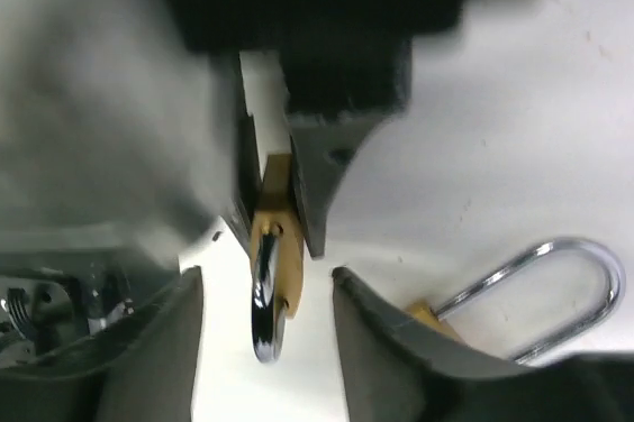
Would you say the padlock at x=278, y=238 is less than 0.85 cm from the gripper's fingertips?

no

